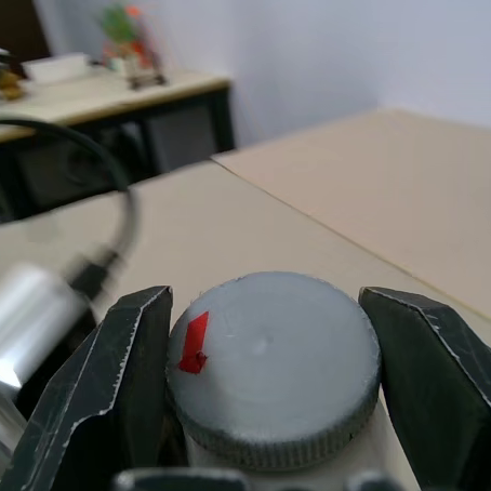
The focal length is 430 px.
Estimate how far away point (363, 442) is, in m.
0.084
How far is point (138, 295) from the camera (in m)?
0.088
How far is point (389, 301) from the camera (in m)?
0.089
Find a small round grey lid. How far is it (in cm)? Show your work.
Location: (274, 365)
Edges: (168, 370), (380, 370)
Apparent span = 380 − 168 = 212 px
Physical span ≈ 4.3 cm
Depth = focal length × physical span / apparent span = 430 × 4.3 / 212 = 8.7 cm
